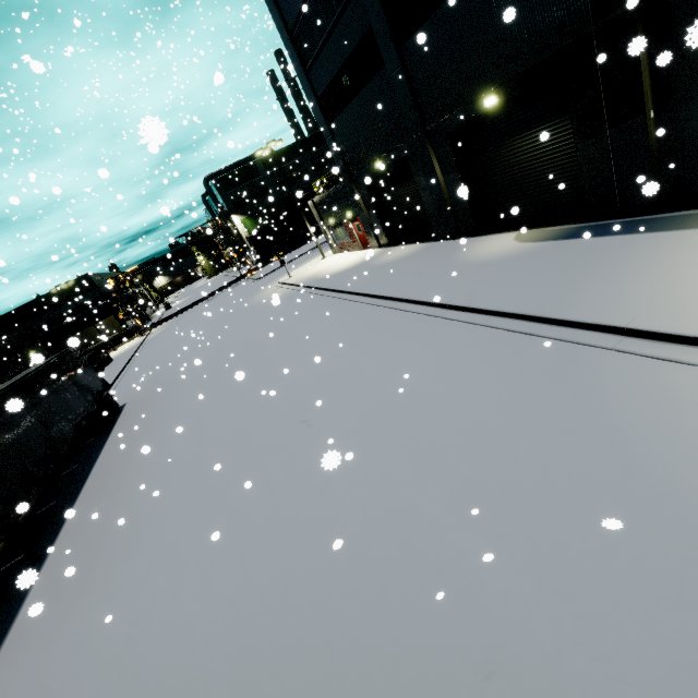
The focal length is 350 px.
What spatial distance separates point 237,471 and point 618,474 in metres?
7.54

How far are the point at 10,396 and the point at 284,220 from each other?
54055 millimetres

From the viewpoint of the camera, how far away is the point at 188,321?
4062cm

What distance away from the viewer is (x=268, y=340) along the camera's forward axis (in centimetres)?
1748

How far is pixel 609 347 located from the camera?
6.38 metres

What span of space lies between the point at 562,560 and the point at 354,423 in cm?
472

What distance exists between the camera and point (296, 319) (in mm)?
18781

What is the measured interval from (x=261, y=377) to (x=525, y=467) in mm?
10227

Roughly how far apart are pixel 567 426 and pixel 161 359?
91.1 feet

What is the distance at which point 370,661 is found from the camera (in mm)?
3938

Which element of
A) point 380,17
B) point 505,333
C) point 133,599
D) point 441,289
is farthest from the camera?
point 380,17

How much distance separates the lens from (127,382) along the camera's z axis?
25203 mm

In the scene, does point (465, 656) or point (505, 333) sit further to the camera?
point (505, 333)

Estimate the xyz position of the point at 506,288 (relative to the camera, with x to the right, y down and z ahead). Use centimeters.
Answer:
(445, -171, 986)

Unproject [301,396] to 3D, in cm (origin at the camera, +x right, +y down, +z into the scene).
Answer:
(-142, 142, 1048)

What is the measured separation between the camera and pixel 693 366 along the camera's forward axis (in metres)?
5.30

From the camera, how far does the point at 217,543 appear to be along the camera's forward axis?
6699mm

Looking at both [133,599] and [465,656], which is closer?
[465,656]

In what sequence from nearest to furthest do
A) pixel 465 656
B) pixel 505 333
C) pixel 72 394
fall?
1. pixel 465 656
2. pixel 505 333
3. pixel 72 394

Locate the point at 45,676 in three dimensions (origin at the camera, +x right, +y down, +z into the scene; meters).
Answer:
(-5.08, 5.48, 5.83)

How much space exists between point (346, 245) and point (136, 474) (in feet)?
74.7

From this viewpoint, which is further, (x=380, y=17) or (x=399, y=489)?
(x=380, y=17)

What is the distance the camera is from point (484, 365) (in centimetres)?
768
